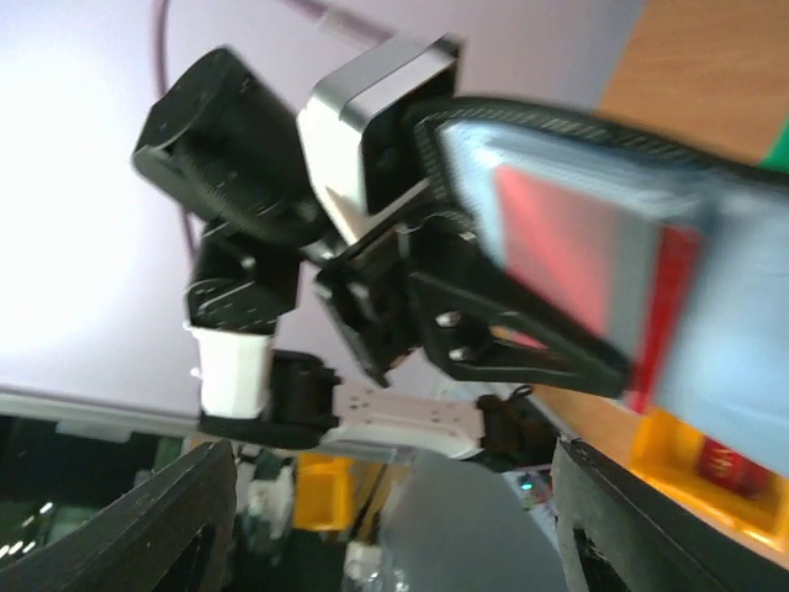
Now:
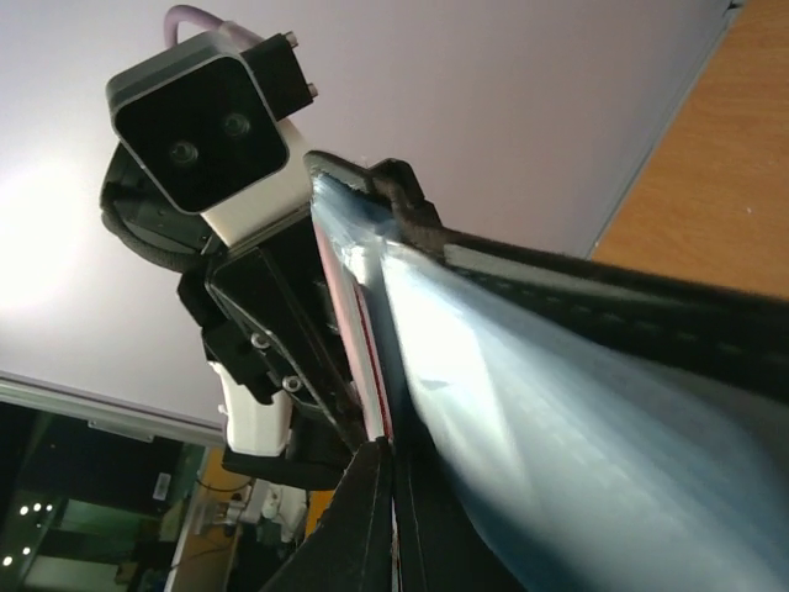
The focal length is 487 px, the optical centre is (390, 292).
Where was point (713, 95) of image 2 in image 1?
[646, 48]
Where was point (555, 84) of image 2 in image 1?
[498, 49]
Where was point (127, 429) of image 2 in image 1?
[101, 429]
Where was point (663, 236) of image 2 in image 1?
hidden
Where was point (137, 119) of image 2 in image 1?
moved
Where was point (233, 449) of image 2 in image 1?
[207, 413]
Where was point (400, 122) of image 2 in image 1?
hidden
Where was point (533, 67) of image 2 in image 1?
[475, 33]
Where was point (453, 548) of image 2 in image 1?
on the gripper
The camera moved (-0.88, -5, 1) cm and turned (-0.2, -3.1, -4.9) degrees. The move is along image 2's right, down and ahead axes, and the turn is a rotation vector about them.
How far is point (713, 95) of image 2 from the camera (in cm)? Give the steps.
In image 1: (646, 48)
Lens distortion: small
Corrected for the turn = (646, 48) rotated by (0.2, 3.1, 4.9) degrees = (702, 63)
Parallax in y = 63 - 95 = -32 px
Pixels from centre = 63 - 292 = -229 px
Depth = (focal length × move down - pixels from centre × move ahead) / parallax = (487 × (-5) - (-229) × 1) / (-32) = (-2435 - (-229)) / (-32) = -2206 / (-32) = 68.9 cm
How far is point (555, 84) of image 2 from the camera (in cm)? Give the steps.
In image 1: (498, 49)
Lens distortion: small
Corrected for the turn = (498, 49) rotated by (0.2, 3.1, 4.9) degrees = (547, 55)
Parallax in y = 55 - 84 = -29 px
Pixels from centre = 55 - 292 = -237 px
Depth = (focal length × move down - pixels from centre × move ahead) / parallax = (487 × (-5) - (-237) × 1) / (-29) = (-2435 - (-237)) / (-29) = -2198 / (-29) = 75.8 cm
